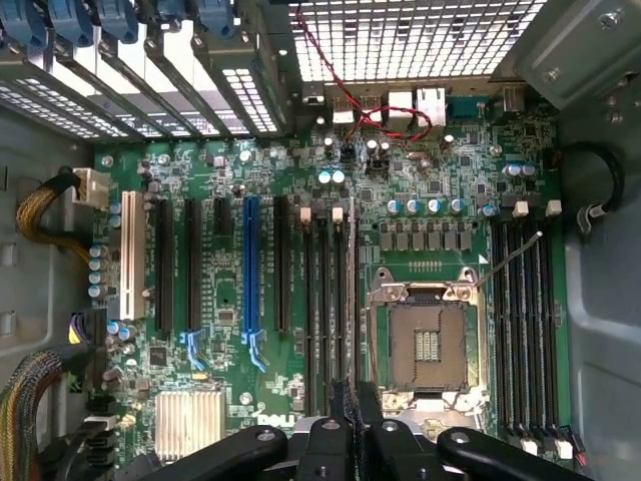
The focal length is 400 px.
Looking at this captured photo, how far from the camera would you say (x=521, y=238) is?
0.259 meters

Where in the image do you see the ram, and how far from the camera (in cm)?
(353, 301), 26.2 cm

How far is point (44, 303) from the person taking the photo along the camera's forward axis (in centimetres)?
24.4

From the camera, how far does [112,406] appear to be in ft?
0.877

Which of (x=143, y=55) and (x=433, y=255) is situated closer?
(x=143, y=55)

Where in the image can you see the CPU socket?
[430, 341]

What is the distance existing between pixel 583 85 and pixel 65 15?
23.3 centimetres

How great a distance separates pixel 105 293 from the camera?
273 millimetres

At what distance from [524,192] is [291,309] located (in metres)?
0.174

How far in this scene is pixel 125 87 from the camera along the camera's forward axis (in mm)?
200

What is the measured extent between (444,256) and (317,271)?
0.085 metres

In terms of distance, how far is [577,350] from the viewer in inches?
9.72

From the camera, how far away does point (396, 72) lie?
22.7 centimetres

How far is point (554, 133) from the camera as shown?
263 millimetres

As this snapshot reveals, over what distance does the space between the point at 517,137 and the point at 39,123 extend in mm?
307

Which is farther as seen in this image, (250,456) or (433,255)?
(433,255)

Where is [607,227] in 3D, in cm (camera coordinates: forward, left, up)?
(22.2, -16.4, 1.0)

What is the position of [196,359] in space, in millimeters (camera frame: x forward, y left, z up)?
(261, 82, -76)

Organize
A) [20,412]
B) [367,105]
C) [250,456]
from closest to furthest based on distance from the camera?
1. [250,456]
2. [20,412]
3. [367,105]
